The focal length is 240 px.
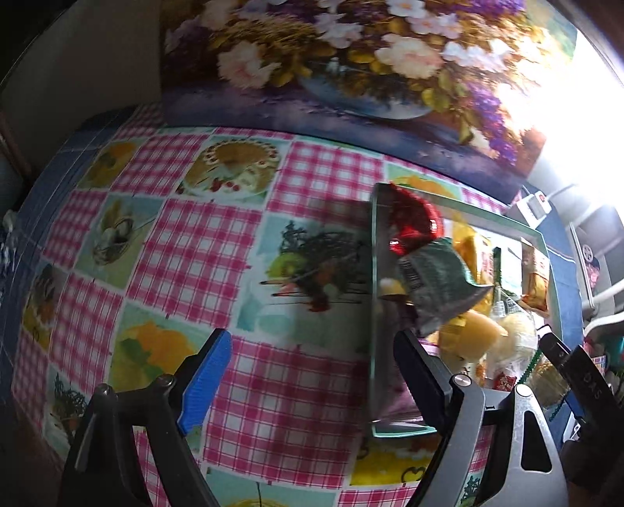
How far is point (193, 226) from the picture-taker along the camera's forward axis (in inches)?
8.93

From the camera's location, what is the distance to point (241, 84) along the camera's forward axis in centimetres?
24.0

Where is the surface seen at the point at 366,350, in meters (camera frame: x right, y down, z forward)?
(0.047, 0.070, 0.192)

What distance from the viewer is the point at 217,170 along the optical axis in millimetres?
257

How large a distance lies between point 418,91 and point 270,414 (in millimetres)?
371

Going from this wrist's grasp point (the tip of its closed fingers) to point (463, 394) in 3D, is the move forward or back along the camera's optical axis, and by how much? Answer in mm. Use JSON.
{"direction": "back", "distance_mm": 70}

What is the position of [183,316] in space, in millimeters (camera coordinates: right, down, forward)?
(-114, 44, 190)

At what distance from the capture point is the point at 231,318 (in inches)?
7.64

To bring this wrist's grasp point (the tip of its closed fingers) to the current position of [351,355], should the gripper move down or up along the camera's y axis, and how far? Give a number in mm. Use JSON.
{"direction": "down", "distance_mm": 39}

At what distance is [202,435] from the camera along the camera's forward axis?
5.90 inches

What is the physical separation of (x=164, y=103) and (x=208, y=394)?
0.408 metres

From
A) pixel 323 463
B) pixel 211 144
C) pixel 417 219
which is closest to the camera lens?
pixel 323 463

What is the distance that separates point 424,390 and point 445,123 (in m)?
0.307

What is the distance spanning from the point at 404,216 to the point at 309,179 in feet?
0.374

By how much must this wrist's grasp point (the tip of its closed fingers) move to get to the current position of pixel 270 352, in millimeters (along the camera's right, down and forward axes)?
(-33, 34, 55)

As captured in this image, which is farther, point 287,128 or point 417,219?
point 287,128

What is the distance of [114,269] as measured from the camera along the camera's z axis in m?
0.199

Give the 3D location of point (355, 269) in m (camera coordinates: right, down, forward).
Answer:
(0.041, 0.001, 0.220)

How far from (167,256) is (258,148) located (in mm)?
173

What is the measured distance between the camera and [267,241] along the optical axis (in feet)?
0.739

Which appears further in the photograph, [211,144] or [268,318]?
[211,144]

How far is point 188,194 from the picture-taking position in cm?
24.0

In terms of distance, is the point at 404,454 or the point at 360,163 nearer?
the point at 404,454

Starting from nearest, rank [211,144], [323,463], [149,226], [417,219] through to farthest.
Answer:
[323,463], [417,219], [149,226], [211,144]

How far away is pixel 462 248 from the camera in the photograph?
196 mm

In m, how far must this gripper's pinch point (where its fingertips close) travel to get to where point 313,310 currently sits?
0.072

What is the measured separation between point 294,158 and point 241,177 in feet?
0.225
